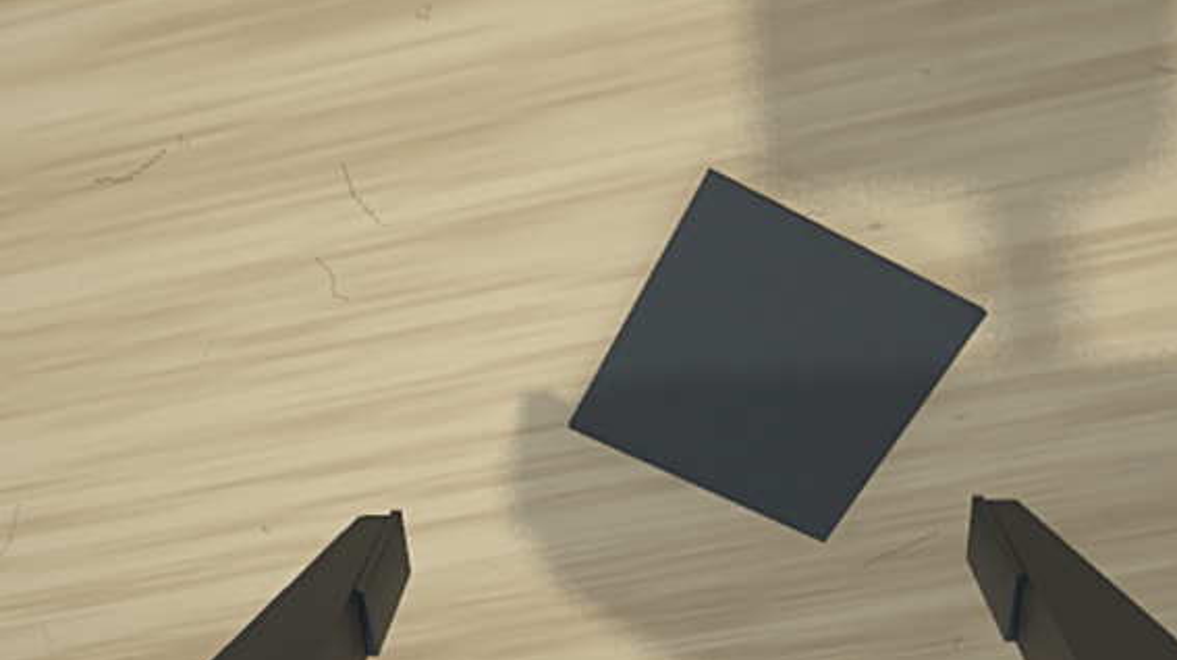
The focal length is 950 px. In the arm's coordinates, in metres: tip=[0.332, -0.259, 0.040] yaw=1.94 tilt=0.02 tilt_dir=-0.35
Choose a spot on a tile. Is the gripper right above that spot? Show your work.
Tile: pixel (773, 360)
Spot straight below the gripper: (684, 366)
Offset right in the picture ≈ 0.017 m
Offset up in the picture ≈ 0.001 m
Picture right, in the arm's axes = (cos(yaw), sin(yaw)) = (cos(1.94), sin(1.94)) = (-0.361, 0.933)
Picture up, in the arm's axes = (-sin(yaw), cos(yaw)) = (-0.933, -0.361)
Move = offset right * picture right + offset up * picture up = 0.017 * (-0.361, 0.933) + 0.001 * (-0.933, -0.361) = (-0.007, 0.016) m
Target = tip + move = (0.332, -0.259) + (-0.007, 0.016) = (0.325, -0.243) m
Distance to move = sqrt((-0.007)^2 + 0.016^2) = 0.017 m
Lined up (within 0.02 m)? 0.017 < 0.02, so yes
